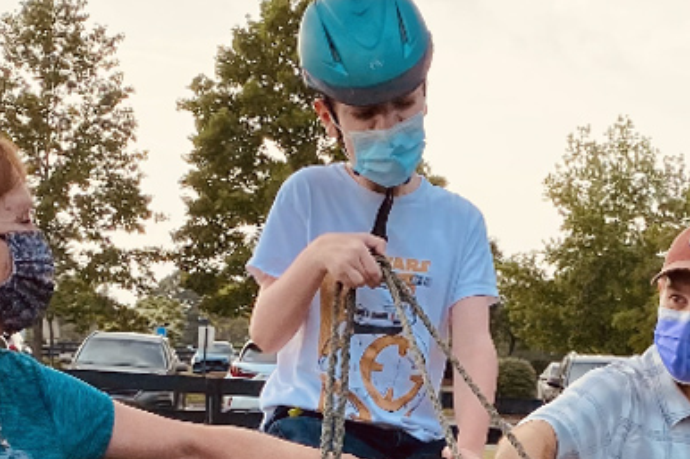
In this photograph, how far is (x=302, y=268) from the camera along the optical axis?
2.51m

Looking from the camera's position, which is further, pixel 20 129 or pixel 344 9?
pixel 20 129

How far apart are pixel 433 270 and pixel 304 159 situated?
26151 millimetres

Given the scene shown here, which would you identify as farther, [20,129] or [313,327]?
[20,129]

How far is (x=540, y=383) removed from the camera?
80.6 feet

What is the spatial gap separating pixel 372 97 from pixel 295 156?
26607mm

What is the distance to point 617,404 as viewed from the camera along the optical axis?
314cm

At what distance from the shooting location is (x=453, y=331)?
2954 mm

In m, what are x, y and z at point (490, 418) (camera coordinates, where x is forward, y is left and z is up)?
(2.71, -0.33, -0.42)

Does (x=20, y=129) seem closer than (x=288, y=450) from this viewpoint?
No

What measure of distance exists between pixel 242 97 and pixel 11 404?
2768 centimetres

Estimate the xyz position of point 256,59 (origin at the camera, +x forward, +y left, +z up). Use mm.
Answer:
(29861, 2089, 4006)

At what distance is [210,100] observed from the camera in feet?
98.6

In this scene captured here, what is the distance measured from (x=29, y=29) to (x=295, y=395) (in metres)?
25.9

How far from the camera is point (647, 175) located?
47.8 meters

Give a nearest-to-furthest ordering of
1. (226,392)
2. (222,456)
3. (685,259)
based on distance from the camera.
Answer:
(222,456) → (685,259) → (226,392)

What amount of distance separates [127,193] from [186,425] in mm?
25098

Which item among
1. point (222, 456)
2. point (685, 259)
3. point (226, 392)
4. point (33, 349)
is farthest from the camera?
point (33, 349)

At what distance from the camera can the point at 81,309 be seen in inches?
1079

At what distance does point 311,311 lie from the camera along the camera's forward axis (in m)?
2.80

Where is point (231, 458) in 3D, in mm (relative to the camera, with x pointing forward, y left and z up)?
(2459, 229, -461)

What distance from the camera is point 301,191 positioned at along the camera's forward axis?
2.88 metres

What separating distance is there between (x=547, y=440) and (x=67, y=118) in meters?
25.2
